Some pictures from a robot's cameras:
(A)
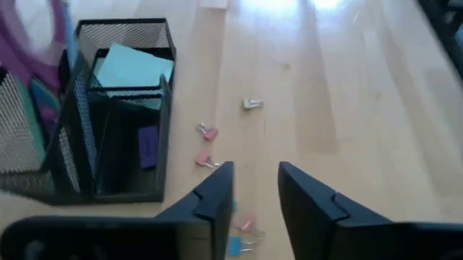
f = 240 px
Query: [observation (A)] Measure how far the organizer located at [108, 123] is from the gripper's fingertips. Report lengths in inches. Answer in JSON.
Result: {"result_in": 7.5}
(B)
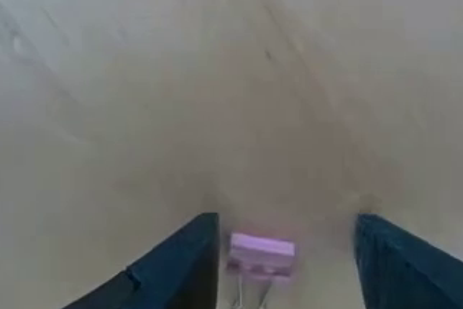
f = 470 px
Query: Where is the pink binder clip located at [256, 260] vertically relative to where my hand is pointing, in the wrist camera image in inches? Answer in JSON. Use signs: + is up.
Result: {"up_in": -0.2}
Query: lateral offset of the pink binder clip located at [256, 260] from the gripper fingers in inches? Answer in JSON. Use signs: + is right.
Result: {"right_in": -0.3}
